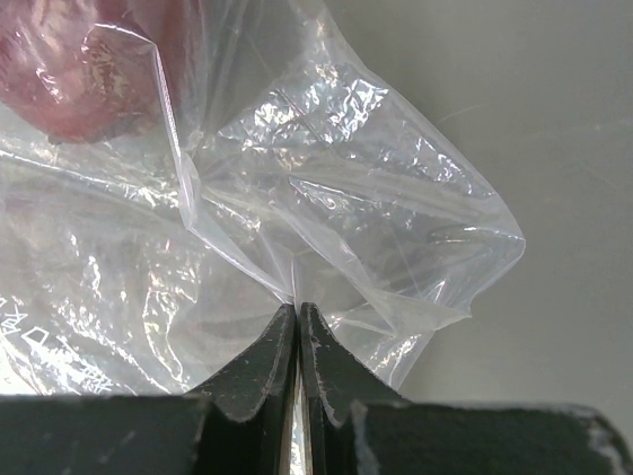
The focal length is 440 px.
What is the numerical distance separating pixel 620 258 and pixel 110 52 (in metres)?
0.182

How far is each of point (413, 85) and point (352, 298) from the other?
8.2 centimetres

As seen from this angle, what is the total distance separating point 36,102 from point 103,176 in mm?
39

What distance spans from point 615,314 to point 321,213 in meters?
0.110

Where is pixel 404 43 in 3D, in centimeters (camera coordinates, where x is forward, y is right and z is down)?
(16.0, 3.1, -6.9)

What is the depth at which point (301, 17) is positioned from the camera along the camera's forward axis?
162mm

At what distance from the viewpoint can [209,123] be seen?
17.2cm

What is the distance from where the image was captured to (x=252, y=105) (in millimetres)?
168

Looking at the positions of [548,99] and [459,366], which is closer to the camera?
[548,99]

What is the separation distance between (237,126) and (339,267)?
0.067 meters

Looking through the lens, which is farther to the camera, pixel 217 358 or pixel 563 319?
pixel 217 358

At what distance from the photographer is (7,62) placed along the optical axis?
144 mm

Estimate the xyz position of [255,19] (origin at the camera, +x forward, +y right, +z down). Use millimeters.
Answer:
(164, -22, -80)

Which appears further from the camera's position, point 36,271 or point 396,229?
point 36,271

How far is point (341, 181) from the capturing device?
0.167 metres

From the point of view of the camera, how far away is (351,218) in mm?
168

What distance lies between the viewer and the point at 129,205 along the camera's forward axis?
18.2cm

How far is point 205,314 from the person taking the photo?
7.27 inches

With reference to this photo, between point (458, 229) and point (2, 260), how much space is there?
19.1cm

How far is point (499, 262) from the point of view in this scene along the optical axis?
16.0cm

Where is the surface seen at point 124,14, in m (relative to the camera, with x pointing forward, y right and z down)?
(0.139, -0.060, -0.070)
